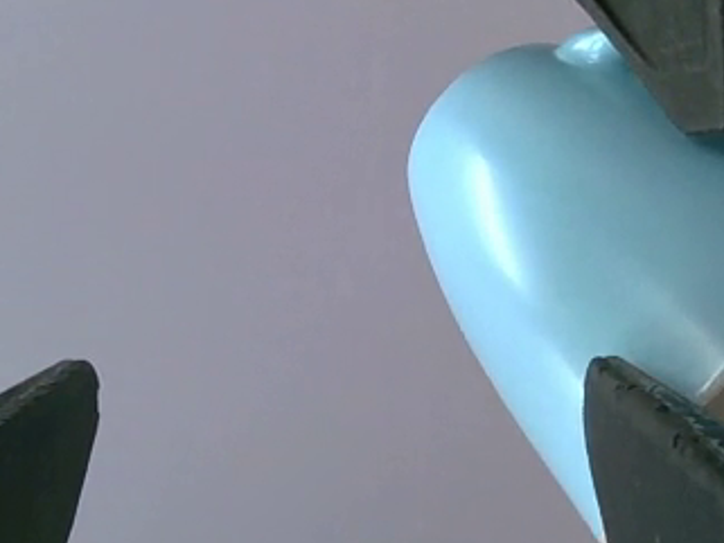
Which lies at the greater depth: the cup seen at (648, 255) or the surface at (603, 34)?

surface at (603, 34)

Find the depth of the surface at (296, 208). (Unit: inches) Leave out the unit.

28

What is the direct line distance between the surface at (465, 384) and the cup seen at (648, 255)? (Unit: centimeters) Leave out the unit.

58

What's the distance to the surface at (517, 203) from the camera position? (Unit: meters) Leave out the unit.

0.17

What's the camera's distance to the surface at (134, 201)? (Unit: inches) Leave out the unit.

27

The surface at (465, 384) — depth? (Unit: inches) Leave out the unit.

29

